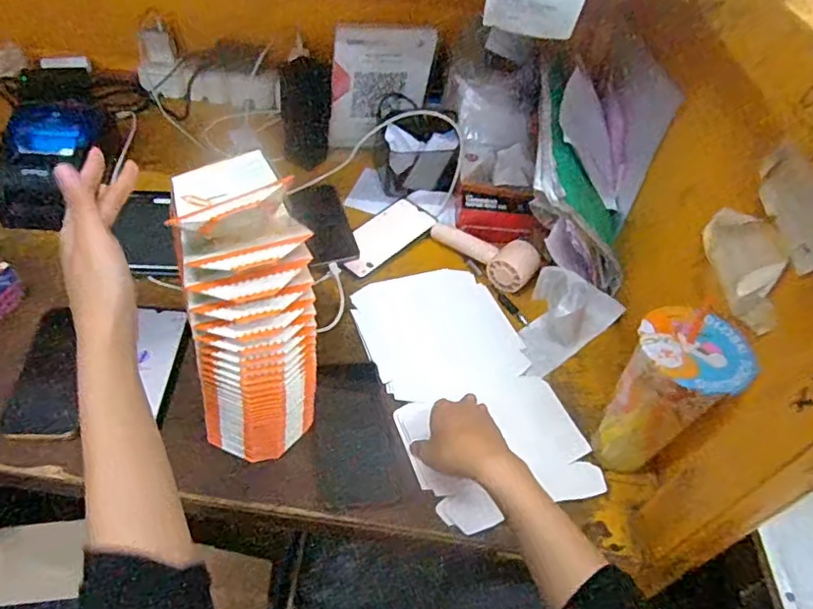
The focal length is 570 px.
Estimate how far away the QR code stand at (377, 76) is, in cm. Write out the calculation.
Opposite edges: (350, 25), (350, 147)
Actual span ≈ 18.2 cm
Span in the image = 147 − 25 = 122 px
Distance = focal length × actual span / span in the image = 570 × 18.2 / 122 = 85.0 cm
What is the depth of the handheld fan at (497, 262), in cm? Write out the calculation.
Opposite edges: (437, 223), (521, 289)
Actual span ≈ 14.1 cm
Span in the image = √((521 − 437)² + (289 − 223)²) = 107 px
Distance = focal length × actual span / span in the image = 570 × 14.1 / 107 = 75.1 cm
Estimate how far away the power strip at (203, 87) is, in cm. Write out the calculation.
Opposite edges: (139, 81), (279, 91)
Actual span ≈ 24.6 cm
Span in the image = √((279 − 139)² + (91 − 81)²) = 140 px
Distance = focal length × actual span / span in the image = 570 × 24.6 / 140 = 100.2 cm
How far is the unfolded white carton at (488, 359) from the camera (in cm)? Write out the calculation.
Opposite edges: (394, 278), (495, 527)
Actual span ≈ 31.0 cm
Span in the image = √((495 − 394)² + (527 − 278)²) = 269 px
Distance = focal length × actual span / span in the image = 570 × 31.0 / 269 = 65.7 cm
